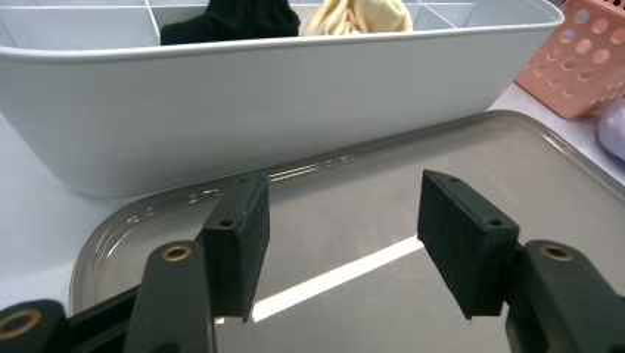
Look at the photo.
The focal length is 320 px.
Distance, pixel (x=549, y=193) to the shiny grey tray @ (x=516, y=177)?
That's roughly 2.2 cm.

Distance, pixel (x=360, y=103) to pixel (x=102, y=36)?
That's roughly 13.2 cm.

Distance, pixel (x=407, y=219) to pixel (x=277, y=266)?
That's roughly 7.5 cm.

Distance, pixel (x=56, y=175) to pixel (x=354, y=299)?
That's roughly 13.8 cm.

